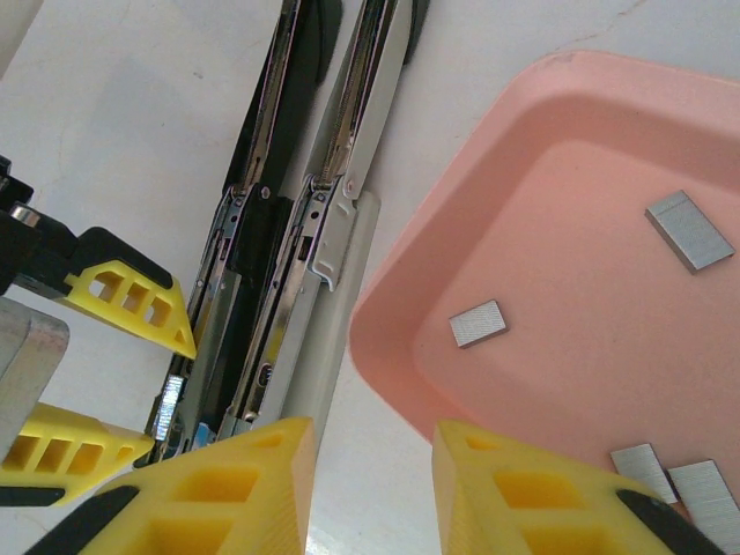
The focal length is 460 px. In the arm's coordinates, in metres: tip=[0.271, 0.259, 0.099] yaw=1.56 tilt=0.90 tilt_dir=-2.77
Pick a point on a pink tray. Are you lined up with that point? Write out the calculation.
Pink tray: at (618, 357)
Going straight down, the gripper lands at: (473, 440)
Offset right in the picture ≈ 0.052 m
Offset up in the picture ≈ 0.027 m
Picture right, in the arm's axes = (cos(yaw), sin(yaw)) = (cos(1.56), sin(1.56)) = (0.011, 1.000)
Picture up, in the arm's axes = (-sin(yaw), cos(yaw)) = (-1.000, 0.011)
Move = offset right · picture right + offset up · picture up = 0.052 · (0.011, 1.000) + 0.027 · (-1.000, 0.011) = (-0.026, 0.052) m
Target = tip + move = (0.271, 0.259) + (-0.026, 0.052) = (0.245, 0.311) m
Length of the move = √((-0.026)² + 0.052²) = 0.058 m
Lined up (within 0.02 m)? 0.058 ≥ 0.02, so no
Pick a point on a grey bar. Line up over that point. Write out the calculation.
Grey bar: at (682, 224)
Going straight down, the gripper lands at: (473, 440)
Offset right in the picture ≈ 0.078 m
Offset up in the picture ≈ 0.069 m
Picture right, in the arm's axes = (cos(yaw), sin(yaw)) = (cos(1.56), sin(1.56)) = (0.011, 1.000)
Picture up, in the arm's axes = (-sin(yaw), cos(yaw)) = (-1.000, 0.011)
Move = offset right · picture right + offset up · picture up = 0.078 · (0.011, 1.000) + 0.069 · (-1.000, 0.011) = (-0.068, 0.079) m
Target = tip + move = (0.271, 0.259) + (-0.068, 0.079) = (0.203, 0.338) m
Length of the move = √((-0.068)² + 0.079²) = 0.104 m
Lined up before the move (within 0.02 m)? 0.104 ≥ 0.02, so no
